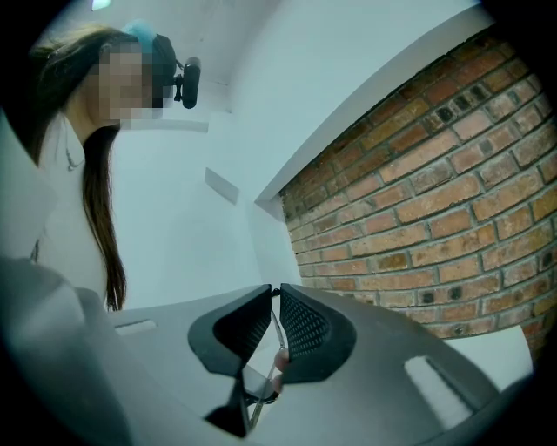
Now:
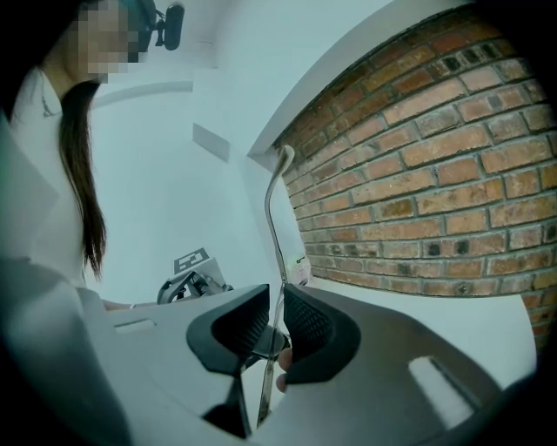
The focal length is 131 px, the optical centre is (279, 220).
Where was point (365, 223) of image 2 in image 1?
[362, 274]
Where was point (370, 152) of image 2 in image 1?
[367, 208]
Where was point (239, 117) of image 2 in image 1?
[249, 165]
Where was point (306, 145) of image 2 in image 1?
[308, 197]
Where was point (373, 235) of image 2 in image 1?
[370, 285]
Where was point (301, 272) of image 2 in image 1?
hidden
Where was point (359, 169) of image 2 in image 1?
[357, 224]
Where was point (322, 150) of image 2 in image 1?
[323, 203]
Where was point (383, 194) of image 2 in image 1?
[379, 248]
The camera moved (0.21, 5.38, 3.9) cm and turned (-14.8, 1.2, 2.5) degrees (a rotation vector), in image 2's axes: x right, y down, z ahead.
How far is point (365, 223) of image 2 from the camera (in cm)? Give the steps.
In image 1: (362, 274)
Lens distortion: too large to triangulate
Depth by eye ≈ 36.8 cm
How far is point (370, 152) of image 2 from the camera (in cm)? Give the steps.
In image 1: (367, 208)
Lens distortion: too large to triangulate
Depth by eye ≈ 30.2 cm
